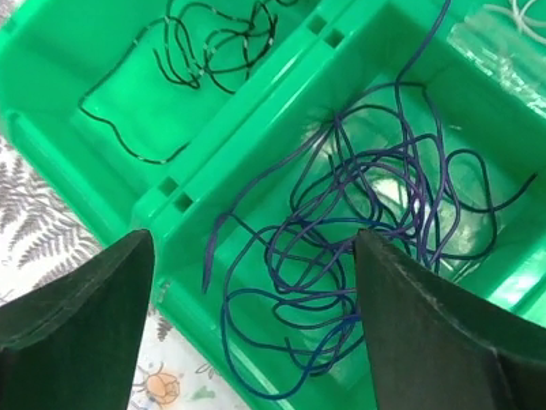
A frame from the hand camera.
> checking depth order, the point at x=407, y=277 or the point at x=524, y=191 nearer the camera?
The point at x=407, y=277
> What distance separates the point at x=402, y=153 from the camera? Roughly is fine.
26 centimeters
> Estimate how far from the lens the point at x=341, y=135 is. Roughly is fine.
28 centimeters
